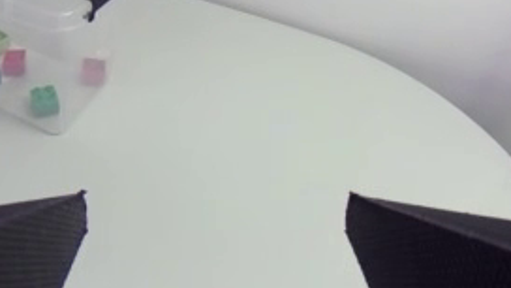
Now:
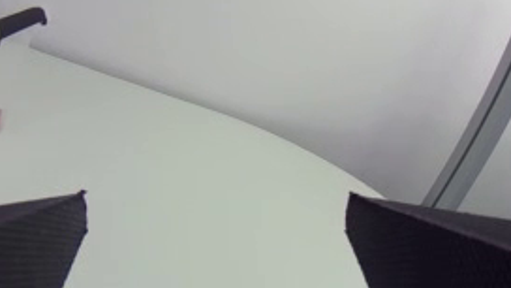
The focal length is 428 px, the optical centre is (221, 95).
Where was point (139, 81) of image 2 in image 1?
[248, 10]
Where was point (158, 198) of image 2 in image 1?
[267, 146]
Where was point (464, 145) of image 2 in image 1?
out of view
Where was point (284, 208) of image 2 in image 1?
[392, 152]
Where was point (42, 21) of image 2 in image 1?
out of view
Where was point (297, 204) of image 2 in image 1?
[406, 147]
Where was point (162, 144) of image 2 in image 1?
[272, 82]
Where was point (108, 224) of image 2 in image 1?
[215, 180]
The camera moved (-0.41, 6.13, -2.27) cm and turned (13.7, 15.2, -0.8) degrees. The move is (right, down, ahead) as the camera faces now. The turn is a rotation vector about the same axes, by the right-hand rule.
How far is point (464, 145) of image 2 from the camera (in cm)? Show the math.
In image 1: out of view, so can't triangulate
Depth by eye ≈ 68.8 cm
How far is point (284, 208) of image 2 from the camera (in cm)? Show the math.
In image 1: (392, 152)
Lens distortion: too large to triangulate
Depth by eye ≈ 62.1 cm
